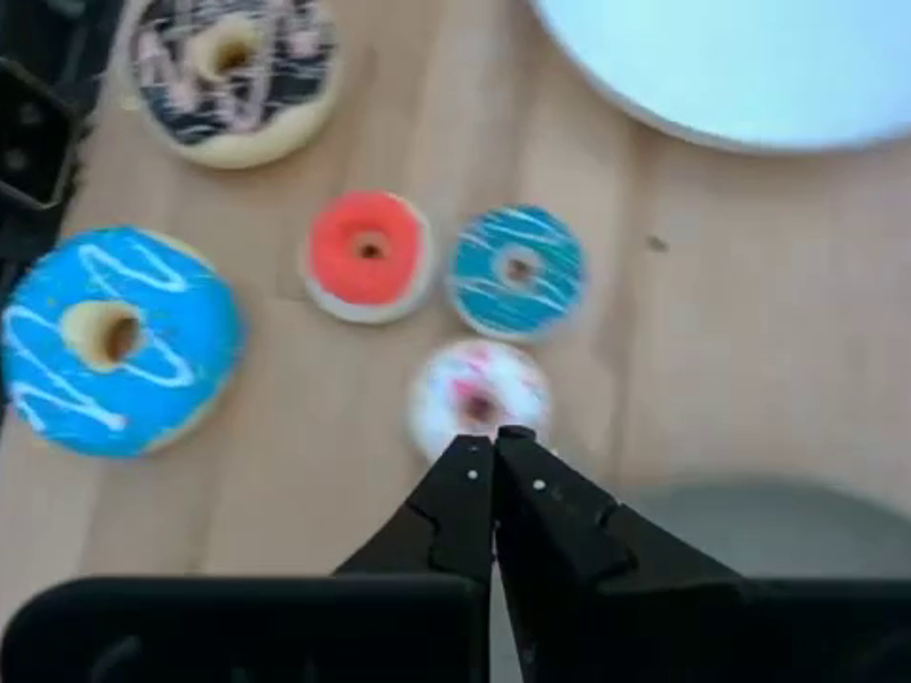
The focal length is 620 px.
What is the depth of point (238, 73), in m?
0.222
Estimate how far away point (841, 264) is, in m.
0.221
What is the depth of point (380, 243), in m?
0.217
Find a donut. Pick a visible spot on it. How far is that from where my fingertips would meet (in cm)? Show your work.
Where the fingertips would meet: pixel (489, 450), depth: about 10.9 cm
Donut: pixel (120, 315), depth: about 21.8 cm
Forward = object depth - fingertip depth = 21.8 - 10.9 = 10.9 cm
Right of the fingertips: about -12.0 cm
Down from the fingertips: about -2.9 cm
Straight-line distance = sqrt(forward^2 + right^2 + down^2) = sqrt(10.9^2 + (-12.0)^2 + (-2.9)^2) = 16.5 cm
